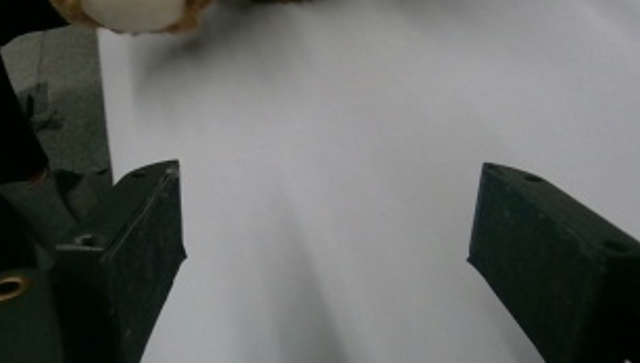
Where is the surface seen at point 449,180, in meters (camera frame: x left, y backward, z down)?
(-0.050, -0.182, -0.001)

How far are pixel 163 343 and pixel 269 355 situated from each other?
39 mm

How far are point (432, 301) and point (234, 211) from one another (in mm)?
83

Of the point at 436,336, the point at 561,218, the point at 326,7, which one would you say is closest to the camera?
the point at 561,218

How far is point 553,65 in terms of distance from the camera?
8.23 inches

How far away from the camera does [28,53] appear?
1455mm

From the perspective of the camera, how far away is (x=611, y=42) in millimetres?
212

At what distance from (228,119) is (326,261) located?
0.089 meters

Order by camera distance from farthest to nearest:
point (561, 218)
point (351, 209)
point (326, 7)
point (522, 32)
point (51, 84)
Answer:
point (51, 84) > point (326, 7) > point (522, 32) > point (351, 209) > point (561, 218)

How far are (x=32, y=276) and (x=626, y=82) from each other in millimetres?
224

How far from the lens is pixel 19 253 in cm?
28.0

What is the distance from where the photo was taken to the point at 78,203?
338 millimetres

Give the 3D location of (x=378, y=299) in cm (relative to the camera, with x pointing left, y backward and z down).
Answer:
(-2.0, -15.9, 4.0)

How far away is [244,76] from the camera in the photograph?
23.4 cm

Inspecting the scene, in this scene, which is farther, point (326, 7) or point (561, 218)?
point (326, 7)

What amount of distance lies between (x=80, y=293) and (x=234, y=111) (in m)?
0.164

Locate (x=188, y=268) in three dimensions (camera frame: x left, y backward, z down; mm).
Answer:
(51, -174, 33)

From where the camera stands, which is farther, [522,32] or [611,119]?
[522,32]

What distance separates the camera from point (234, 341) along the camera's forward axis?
0.156 metres

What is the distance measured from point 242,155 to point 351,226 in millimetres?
61

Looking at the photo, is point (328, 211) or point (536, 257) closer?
point (536, 257)

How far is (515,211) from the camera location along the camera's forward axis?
87mm

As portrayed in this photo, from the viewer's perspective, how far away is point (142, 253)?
7.6cm
